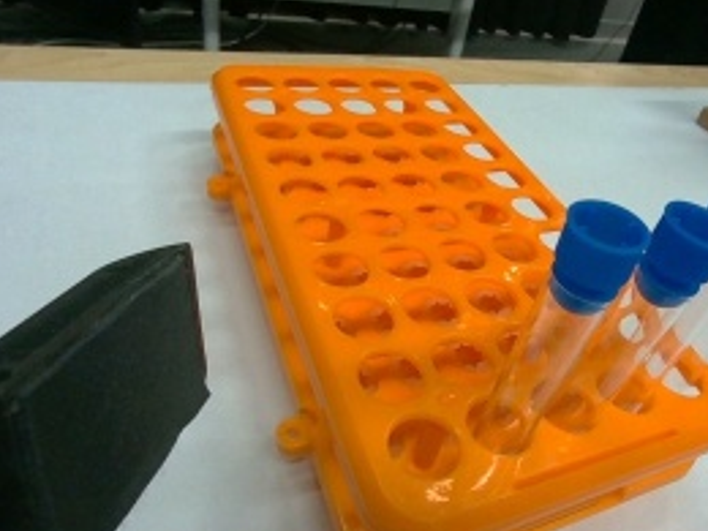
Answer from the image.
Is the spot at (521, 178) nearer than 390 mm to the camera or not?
yes
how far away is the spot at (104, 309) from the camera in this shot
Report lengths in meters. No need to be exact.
about 0.07 m
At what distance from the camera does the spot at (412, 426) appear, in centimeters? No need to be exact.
about 15 cm
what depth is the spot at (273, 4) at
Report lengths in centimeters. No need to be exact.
about 207 cm
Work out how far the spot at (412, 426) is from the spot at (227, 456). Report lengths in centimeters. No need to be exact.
about 7 cm
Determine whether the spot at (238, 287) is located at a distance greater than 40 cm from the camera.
no
